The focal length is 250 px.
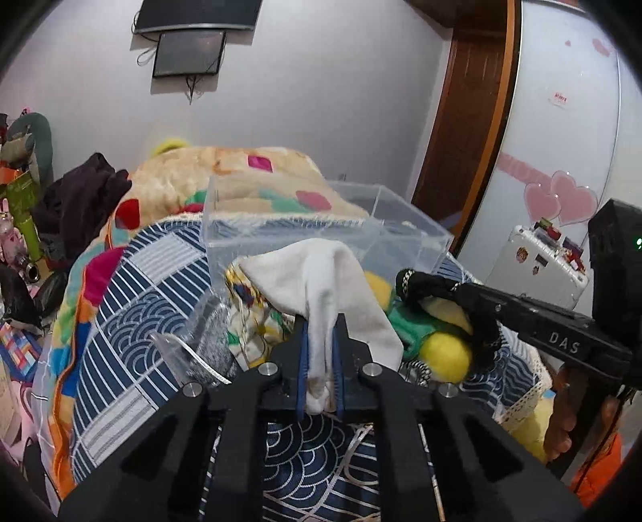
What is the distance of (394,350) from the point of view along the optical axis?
5.22 inches

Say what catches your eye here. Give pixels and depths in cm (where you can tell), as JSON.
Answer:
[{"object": "white suitcase", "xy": [538, 261]}, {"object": "brown wooden door", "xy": [458, 133], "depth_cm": 168.4}, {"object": "dark garment", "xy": [82, 200]}]

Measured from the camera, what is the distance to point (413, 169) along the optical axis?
2.230 metres

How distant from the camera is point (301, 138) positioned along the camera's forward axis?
1566mm

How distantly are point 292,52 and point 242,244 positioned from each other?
162.5 centimetres

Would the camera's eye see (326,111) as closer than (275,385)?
No

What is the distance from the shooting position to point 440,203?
6.624 ft

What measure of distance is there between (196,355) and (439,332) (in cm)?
16.8

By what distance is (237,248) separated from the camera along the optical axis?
170 millimetres

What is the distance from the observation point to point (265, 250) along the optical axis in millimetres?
179

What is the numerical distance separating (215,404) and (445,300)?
6.43 inches

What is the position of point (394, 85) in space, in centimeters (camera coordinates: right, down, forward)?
(59.3, -141.7, 158.1)

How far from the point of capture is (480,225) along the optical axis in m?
1.182

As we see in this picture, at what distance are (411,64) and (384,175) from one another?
109.8 centimetres

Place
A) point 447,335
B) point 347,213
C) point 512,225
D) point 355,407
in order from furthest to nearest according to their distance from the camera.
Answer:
point 512,225, point 347,213, point 447,335, point 355,407

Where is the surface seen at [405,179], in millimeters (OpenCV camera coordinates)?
(837, -799, 2271)

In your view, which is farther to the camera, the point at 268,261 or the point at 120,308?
the point at 120,308

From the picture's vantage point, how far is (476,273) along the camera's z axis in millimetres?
1243
